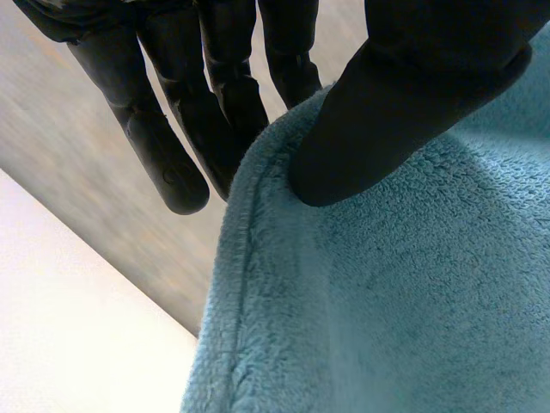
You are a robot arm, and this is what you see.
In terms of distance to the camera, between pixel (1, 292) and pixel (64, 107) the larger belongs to pixel (64, 107).
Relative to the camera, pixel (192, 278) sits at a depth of twenty-eight inches.
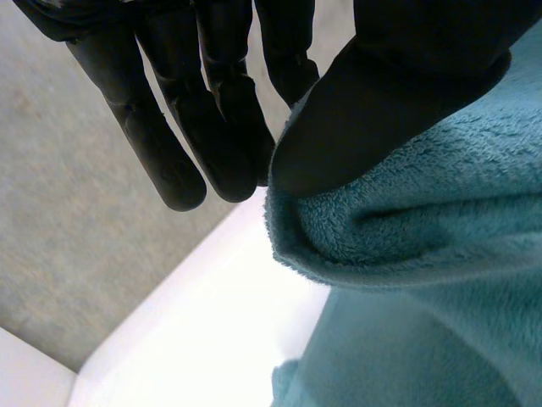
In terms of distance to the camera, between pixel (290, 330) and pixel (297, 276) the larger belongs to pixel (297, 276).
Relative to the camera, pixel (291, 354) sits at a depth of eleven inches.
